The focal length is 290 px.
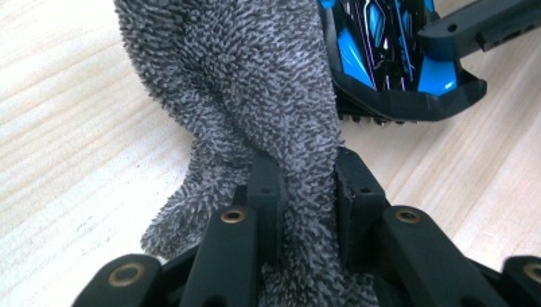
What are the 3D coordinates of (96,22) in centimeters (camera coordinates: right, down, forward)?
(-8.4, -6.3, 14.1)

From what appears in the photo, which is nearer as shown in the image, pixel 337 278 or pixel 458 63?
pixel 337 278

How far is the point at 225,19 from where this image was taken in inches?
3.26

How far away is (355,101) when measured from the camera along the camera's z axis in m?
0.110

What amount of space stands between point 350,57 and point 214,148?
6.8 centimetres

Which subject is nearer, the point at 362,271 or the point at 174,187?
the point at 362,271

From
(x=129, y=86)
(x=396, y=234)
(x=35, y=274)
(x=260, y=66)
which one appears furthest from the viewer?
(x=129, y=86)

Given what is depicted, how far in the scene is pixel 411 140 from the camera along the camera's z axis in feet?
0.468

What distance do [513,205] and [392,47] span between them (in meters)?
0.098

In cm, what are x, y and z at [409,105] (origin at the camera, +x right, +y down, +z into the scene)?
(5.4, -1.8, 11.1)

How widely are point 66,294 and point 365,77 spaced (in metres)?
0.139

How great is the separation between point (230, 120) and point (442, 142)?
0.112m

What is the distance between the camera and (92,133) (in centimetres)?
12.4

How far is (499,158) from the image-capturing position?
0.146 m

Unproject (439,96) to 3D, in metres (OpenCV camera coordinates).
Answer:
(0.068, -0.023, 0.115)

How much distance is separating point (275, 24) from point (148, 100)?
0.253 ft

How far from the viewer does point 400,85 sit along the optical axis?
12.0 centimetres

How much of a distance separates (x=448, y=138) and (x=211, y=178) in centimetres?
12.2

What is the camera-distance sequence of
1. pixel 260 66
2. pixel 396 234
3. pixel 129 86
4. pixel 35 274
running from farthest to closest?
pixel 129 86 > pixel 35 274 > pixel 260 66 > pixel 396 234

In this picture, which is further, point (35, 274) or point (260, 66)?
point (35, 274)

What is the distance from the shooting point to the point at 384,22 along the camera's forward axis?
124 millimetres

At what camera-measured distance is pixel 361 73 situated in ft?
0.388

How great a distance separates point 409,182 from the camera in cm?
13.6
